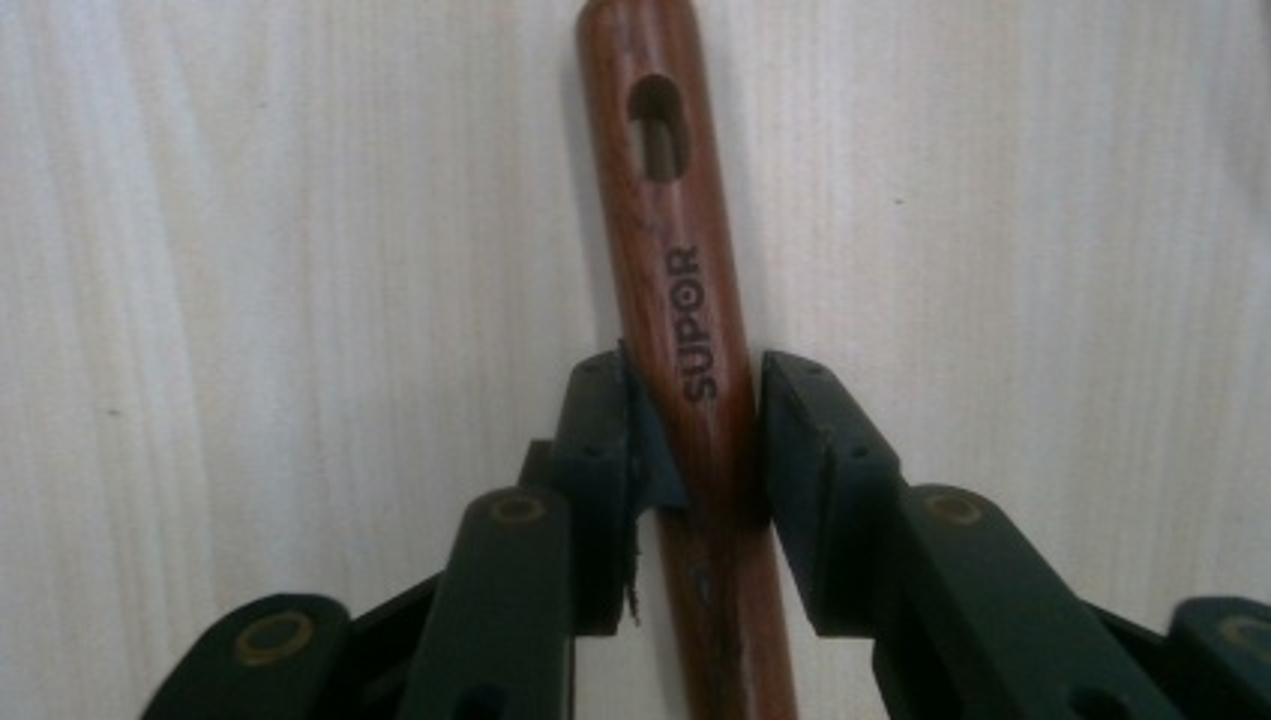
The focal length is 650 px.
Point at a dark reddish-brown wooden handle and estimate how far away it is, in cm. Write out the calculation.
Pixel: (636, 34)
Endpoints: (636, 367), (746, 350)
Span in pixels = sqrt((746 - 636)**2 + (367 - 350)**2) = 111 px
True span ~ 1.5 cm
Distance from the camera = focal length * true span / span in pixels = 650 * 1.5 / 111 = 8.8 cm
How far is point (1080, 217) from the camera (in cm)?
11.3
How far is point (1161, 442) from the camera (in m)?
0.120
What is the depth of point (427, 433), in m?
0.116
